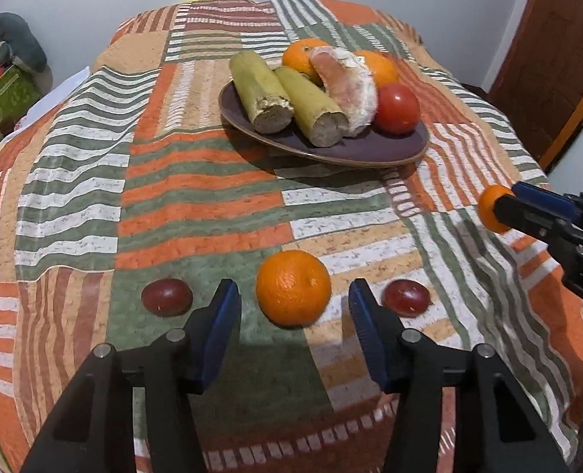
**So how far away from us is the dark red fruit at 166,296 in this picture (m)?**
0.122 m.

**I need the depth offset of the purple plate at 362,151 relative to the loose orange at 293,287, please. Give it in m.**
0.075 m.

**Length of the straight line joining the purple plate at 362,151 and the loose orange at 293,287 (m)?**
0.128 m.

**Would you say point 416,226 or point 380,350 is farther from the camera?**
Point 416,226.

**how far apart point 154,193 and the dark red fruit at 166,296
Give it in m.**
0.080 m.

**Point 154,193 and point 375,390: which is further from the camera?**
Point 154,193.

